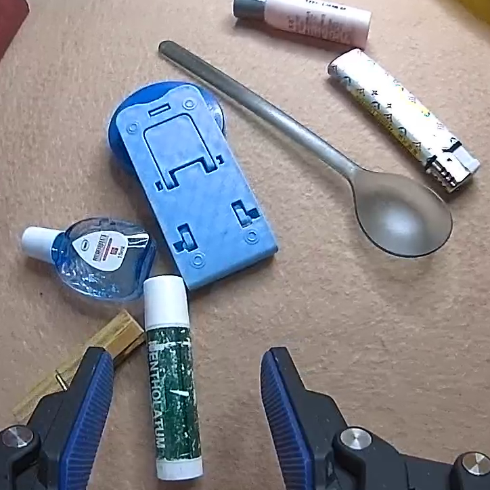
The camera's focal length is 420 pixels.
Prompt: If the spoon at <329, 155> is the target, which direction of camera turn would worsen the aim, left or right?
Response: left

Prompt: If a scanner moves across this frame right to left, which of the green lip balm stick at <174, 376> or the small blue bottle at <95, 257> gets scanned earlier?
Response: the green lip balm stick

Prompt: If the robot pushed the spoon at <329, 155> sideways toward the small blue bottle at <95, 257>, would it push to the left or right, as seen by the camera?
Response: left

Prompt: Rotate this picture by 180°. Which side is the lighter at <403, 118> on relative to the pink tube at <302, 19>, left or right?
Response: left

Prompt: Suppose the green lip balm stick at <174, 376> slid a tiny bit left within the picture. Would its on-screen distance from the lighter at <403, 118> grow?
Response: yes

